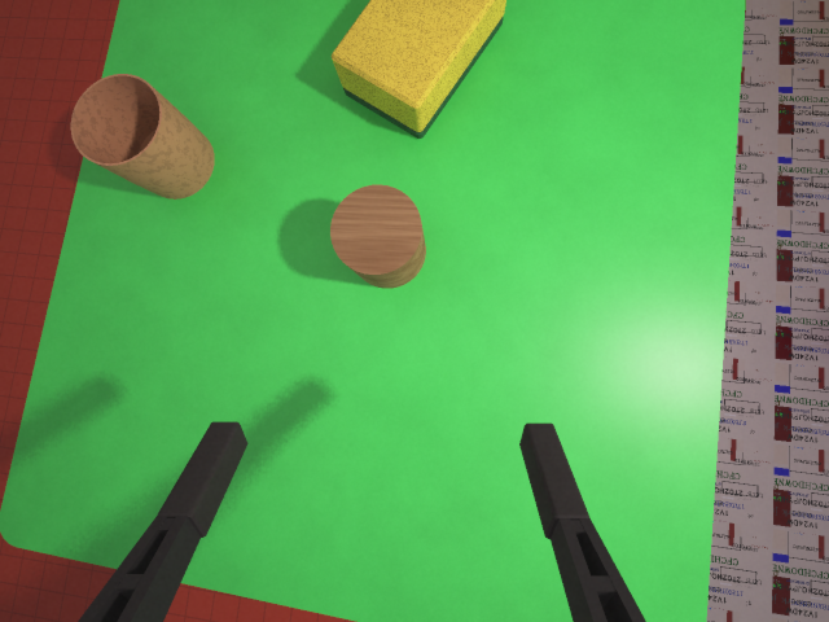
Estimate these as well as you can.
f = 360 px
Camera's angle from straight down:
7°
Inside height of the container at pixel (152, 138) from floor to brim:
40 mm
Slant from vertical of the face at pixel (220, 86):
90°
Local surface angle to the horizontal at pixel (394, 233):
0°
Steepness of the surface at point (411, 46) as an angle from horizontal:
0°
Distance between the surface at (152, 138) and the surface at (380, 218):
176 mm
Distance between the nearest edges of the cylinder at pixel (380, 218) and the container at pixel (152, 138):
104 mm
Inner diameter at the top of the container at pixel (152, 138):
50 mm
